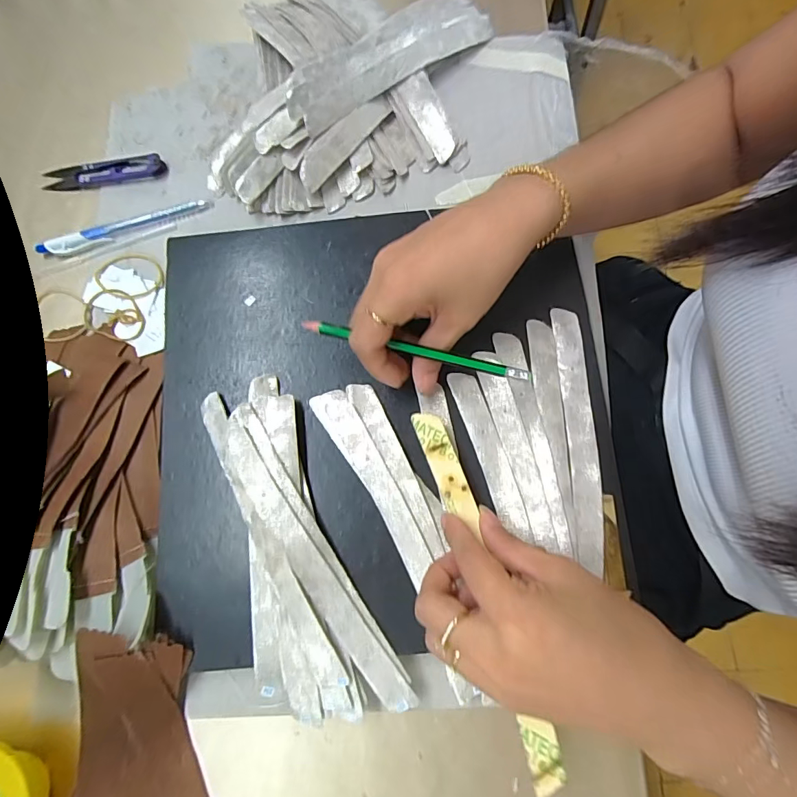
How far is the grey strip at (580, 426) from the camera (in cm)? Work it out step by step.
Edges: (566, 310), (595, 574)
Physical span across the line of sight ≈ 18.0 cm
Span in pixels = sqrt((595 - 566)^2 + (574 - 310)^2) = 266 px
Focal length ≈ 440 px
Distance from the camera = focal length * physical span / span in pixels = 440 * 18.0 / 266 = 29.8 cm
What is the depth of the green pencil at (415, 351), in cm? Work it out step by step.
Edges: (302, 323), (530, 376)
Physical span across the line of sight ≈ 14.3 cm
Span in pixels = sqrt((530 - 302)^2 + (376 - 323)^2) = 234 px
Distance from the camera = focal length * physical span / span in pixels = 440 * 14.3 / 234 = 26.9 cm
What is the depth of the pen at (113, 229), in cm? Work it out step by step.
Edges: (40, 254), (212, 203)
Physical span across the line of sight ≈ 14.4 cm
Span in pixels = sqrt((212 - 40)^2 + (254 - 203)^2) = 179 px
Distance from the camera = focal length * physical span / span in pixels = 440 * 14.4 / 179 = 35.4 cm
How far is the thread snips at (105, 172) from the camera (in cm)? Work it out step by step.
Edges: (44, 186), (167, 166)
Physical span across the line of sight ≈ 10.3 cm
Span in pixels = sqrt((167 - 44)^2 + (186 - 166)^2) = 125 px
Distance from the camera = focal length * physical span / span in pixels = 440 * 10.3 / 125 = 36.3 cm
